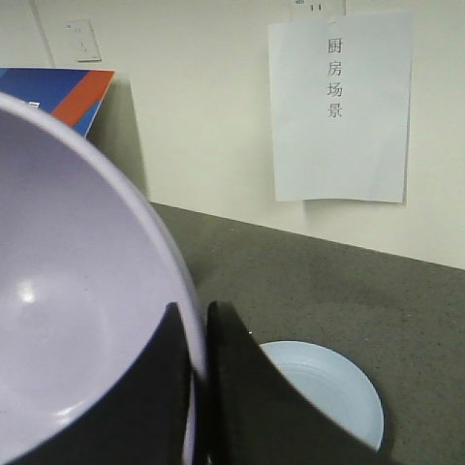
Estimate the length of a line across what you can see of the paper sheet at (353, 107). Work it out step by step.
Physical size ~ 20.7 cm
Edge pixels: (271, 107), (408, 107)
Size in pixels = 408 - 271 = 137 px
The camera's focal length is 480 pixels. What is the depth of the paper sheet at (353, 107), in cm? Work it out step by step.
Depth = focal length * physical size / size in pixels = 480 * 20.7 / 137 = 72.5 cm
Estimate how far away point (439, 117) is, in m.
0.711
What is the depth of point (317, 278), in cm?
84.0
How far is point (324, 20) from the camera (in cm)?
73.0
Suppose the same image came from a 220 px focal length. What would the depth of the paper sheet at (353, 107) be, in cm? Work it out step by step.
Depth = focal length * physical size / size in pixels = 220 * 20.7 / 137 = 33.2 cm
